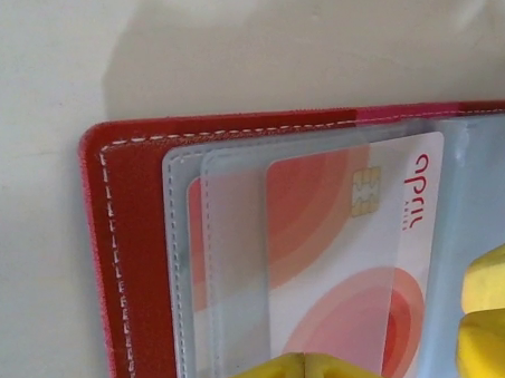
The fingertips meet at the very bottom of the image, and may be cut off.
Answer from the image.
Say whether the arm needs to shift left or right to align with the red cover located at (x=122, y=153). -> Looks like left.
